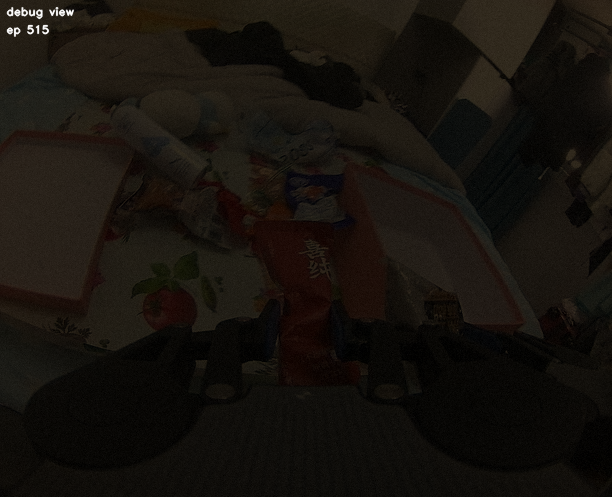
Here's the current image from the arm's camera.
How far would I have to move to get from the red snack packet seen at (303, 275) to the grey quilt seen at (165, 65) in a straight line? about 923mm
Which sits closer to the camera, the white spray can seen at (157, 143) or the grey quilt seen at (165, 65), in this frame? the white spray can
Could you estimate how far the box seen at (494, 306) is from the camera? about 457mm
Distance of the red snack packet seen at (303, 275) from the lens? about 159mm
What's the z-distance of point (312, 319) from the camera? about 139mm
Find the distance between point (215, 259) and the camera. about 397mm
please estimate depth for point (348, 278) about 433mm
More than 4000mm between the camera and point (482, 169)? no
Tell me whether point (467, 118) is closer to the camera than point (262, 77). no
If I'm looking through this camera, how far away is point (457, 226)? about 600mm
